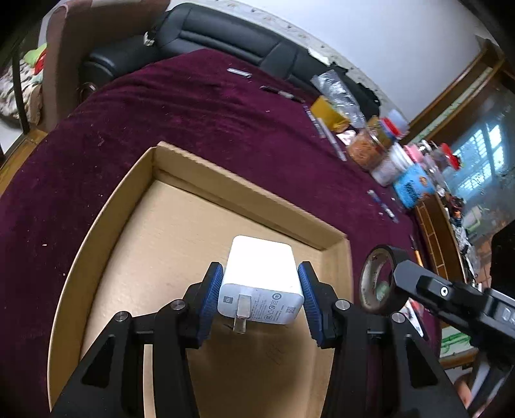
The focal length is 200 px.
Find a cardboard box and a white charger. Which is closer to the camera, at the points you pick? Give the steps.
Cardboard box: pixel (245, 201), depth ≈ 16.7 cm
White charger: pixel (262, 277), depth ≈ 10.1 cm
Comparison: 10.1 < 16.7
Closer to the camera: white charger
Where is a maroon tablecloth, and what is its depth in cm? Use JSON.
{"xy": [193, 109], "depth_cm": 22.6}
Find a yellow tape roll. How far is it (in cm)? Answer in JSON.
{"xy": [328, 111], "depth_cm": 41.3}
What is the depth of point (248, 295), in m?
0.094
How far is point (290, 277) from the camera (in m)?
0.105
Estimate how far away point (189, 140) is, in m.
0.198
